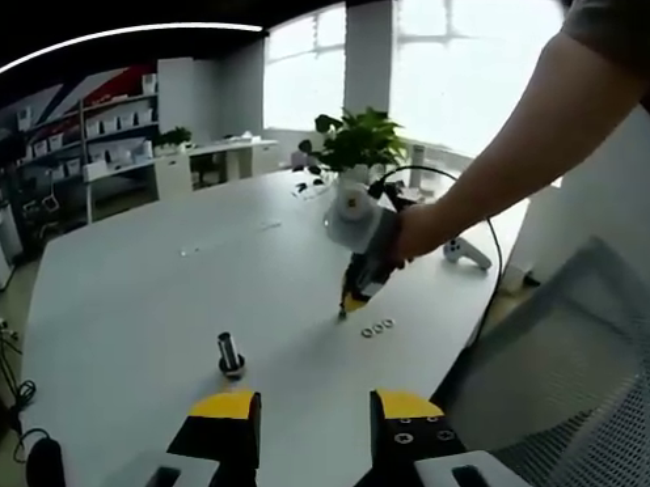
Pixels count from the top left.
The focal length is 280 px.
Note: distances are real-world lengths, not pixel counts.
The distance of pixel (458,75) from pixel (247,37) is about 429 cm.
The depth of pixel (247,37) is 429 cm.
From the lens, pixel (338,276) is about 55 cm away.
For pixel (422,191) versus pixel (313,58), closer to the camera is pixel (422,191).
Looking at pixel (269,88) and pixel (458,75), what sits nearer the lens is pixel (458,75).
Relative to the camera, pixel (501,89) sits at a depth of 194 cm.
